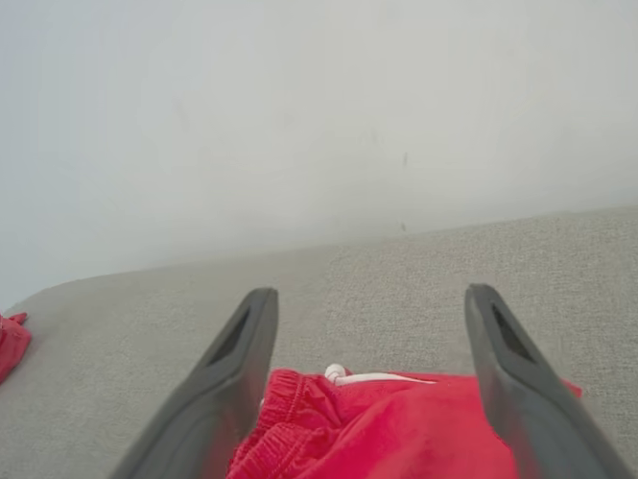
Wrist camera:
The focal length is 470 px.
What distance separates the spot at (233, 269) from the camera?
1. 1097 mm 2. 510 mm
2. 510 mm
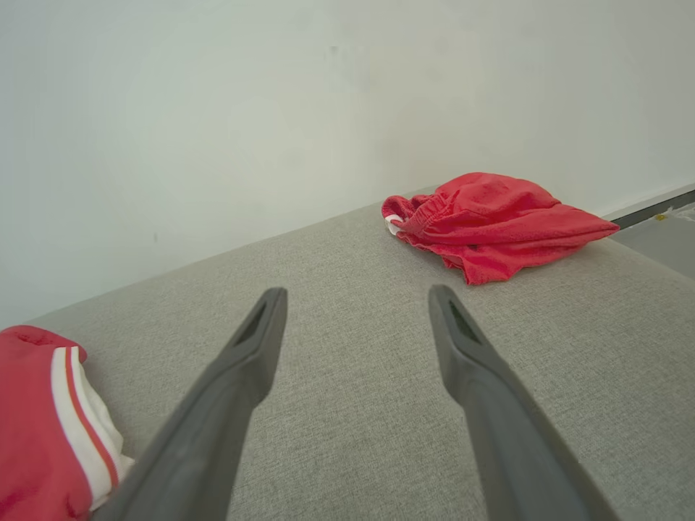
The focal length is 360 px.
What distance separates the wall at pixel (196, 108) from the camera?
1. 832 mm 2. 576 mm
2. 576 mm
